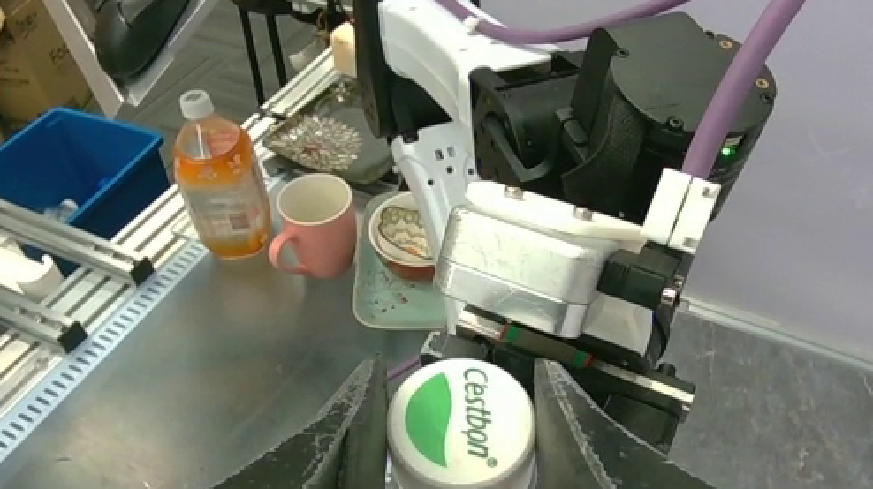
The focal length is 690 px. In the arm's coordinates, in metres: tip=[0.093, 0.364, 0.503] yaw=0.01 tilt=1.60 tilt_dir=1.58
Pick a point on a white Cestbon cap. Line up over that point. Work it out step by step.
White Cestbon cap: at (460, 419)
Going straight down, the gripper lands at: (464, 389)
Gap right in the picture ≈ -0.001 m
Gap up in the picture ≈ -0.007 m
Picture right, in the arm's axes = (cos(yaw), sin(yaw)) = (cos(0.01), sin(0.01)) = (1.000, 0.010)
Picture up, in the arm's axes = (-sin(yaw), cos(yaw)) = (-0.010, 1.000)
Move = gap right × picture right + gap up × picture up = -0.001 × (1.000, 0.010) + (-0.007) × (-0.010, 1.000) = (-0.001, -0.007) m
Target = tip + move = (0.093, 0.364) + (-0.001, -0.007) = (0.092, 0.357) m
Length of the move = √((-0.001)² + (-0.007)²) = 0.007 m
Lined up before the move (within 0.02 m)? 0.007 < 0.02, so yes
